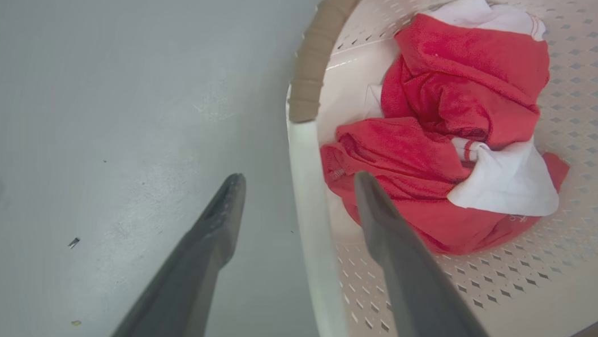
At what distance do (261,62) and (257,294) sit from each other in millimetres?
234

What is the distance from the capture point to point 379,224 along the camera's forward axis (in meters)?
0.079

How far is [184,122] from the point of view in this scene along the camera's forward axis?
23.9 cm

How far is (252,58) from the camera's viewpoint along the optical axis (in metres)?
0.245

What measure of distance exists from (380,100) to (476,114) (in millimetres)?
85

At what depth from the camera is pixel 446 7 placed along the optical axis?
20.1 centimetres

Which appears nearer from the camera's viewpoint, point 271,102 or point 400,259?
point 400,259

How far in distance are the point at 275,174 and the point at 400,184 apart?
0.118 meters

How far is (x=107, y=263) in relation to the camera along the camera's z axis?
0.803 feet

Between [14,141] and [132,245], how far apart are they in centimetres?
12.7

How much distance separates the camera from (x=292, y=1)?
9.44 inches

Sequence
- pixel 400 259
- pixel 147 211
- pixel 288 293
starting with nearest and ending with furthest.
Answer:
pixel 400 259, pixel 147 211, pixel 288 293

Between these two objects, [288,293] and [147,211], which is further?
[288,293]

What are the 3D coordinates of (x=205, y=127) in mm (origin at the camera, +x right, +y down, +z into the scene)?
(-81, -36, 245)

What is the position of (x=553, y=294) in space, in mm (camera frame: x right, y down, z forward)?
(200, 99, 205)

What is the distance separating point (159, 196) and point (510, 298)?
0.297 meters

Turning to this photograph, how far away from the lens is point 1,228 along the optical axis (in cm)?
22.9

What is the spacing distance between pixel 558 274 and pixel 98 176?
1.273ft

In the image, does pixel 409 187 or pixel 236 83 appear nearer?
pixel 409 187

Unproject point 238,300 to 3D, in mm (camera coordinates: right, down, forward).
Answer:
(-63, 139, 296)

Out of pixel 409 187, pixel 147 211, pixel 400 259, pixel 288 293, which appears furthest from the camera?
pixel 288 293

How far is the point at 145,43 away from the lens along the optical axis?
230 mm

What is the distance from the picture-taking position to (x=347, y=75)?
254mm
